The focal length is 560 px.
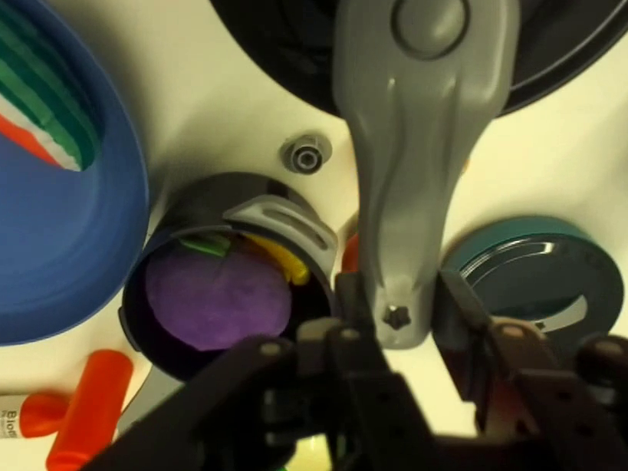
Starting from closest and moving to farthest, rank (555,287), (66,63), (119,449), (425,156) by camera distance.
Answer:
(119,449)
(425,156)
(66,63)
(555,287)

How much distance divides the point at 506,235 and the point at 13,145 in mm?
303

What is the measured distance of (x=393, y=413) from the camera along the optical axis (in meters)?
0.094

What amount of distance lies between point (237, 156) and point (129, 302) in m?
0.108

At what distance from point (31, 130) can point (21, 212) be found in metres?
0.093

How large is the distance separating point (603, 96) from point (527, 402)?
0.941ft

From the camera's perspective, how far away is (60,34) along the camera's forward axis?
0.926 feet

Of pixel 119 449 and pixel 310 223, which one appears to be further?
pixel 310 223

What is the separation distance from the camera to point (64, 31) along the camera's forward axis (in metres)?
0.277

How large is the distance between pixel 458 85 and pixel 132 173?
235 mm

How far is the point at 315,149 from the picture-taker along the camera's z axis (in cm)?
32.8

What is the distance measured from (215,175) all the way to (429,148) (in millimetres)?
228

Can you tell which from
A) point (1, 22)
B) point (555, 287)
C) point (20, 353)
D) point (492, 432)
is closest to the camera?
point (492, 432)

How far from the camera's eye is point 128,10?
29.9 centimetres

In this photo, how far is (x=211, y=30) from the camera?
305 millimetres

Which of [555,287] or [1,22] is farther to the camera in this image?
[555,287]

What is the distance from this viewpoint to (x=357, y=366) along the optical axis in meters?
0.113

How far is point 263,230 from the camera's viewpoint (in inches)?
10.91

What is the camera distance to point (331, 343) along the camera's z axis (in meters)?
0.125

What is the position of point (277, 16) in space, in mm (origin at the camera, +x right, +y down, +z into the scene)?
(-10, -59, 153)

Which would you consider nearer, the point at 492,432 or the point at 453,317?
the point at 492,432

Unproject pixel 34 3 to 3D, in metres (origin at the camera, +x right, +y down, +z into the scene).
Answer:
(-0.136, -0.113, 0.268)

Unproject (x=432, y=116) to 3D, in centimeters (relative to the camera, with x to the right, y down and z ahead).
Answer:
(2.8, -2.8, 13.5)
